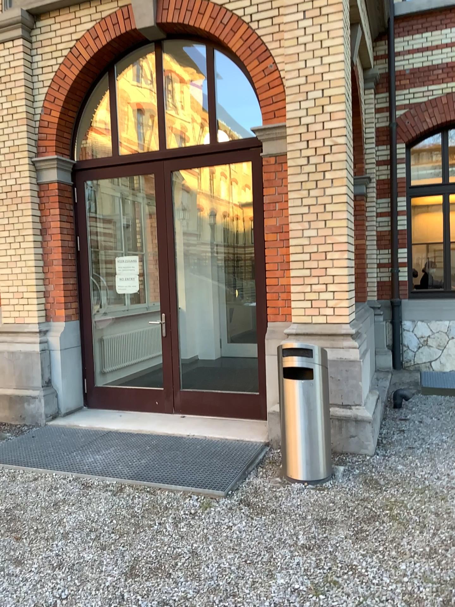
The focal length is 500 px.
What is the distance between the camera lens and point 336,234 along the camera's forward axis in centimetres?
439

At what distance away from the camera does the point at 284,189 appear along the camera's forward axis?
4.60 m

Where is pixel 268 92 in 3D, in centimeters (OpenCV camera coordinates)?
(38, -190, 468)

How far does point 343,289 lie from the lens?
14.4 feet

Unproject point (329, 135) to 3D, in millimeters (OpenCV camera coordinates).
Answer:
(905, -1421, 4418)

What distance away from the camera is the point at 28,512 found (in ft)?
11.1

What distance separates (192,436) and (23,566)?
2.19 m

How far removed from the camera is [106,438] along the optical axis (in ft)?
15.7

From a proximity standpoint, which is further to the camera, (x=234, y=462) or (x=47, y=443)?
(x=47, y=443)

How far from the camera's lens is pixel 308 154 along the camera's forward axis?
175 inches

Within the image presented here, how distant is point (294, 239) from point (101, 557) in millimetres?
2931

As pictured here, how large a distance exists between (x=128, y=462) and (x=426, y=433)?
106 inches

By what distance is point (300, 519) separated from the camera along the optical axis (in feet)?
10.5

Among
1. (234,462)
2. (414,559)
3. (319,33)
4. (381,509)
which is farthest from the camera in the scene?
(319,33)

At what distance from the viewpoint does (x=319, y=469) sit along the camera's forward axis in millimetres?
3750

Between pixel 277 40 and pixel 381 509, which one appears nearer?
pixel 381 509

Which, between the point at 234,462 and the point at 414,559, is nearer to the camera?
the point at 414,559

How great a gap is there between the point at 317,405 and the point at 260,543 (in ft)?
3.67

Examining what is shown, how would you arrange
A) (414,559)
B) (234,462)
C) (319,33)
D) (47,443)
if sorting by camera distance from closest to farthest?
(414,559) → (234,462) → (319,33) → (47,443)

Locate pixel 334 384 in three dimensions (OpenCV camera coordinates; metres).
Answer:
(0.93, 0.75, 4.32)

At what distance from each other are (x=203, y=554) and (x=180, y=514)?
51 cm

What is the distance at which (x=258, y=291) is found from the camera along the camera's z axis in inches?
191

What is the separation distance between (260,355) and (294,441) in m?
1.25
